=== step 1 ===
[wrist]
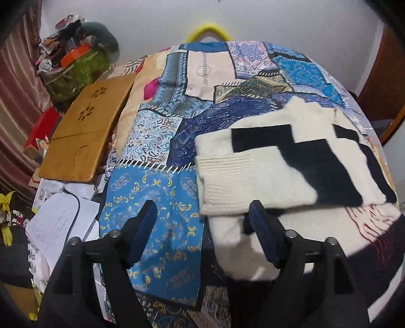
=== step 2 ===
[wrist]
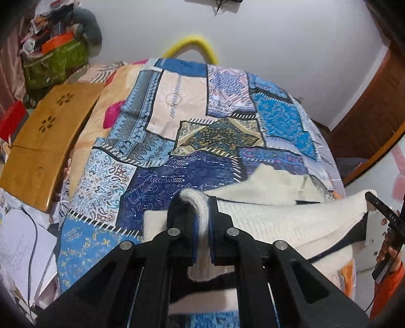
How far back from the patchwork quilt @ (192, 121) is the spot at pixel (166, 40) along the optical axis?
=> roughly 50.6 centimetres
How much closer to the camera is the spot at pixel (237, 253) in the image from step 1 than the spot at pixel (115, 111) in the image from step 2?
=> 23.3 centimetres
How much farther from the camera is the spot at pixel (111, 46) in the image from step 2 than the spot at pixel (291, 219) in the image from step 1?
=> 75.0 centimetres
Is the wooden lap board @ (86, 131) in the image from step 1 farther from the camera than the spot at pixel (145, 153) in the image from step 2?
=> yes
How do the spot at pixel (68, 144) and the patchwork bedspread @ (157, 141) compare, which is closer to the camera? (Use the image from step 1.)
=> the patchwork bedspread @ (157, 141)
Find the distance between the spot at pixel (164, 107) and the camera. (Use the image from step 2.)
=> roughly 44.1 centimetres
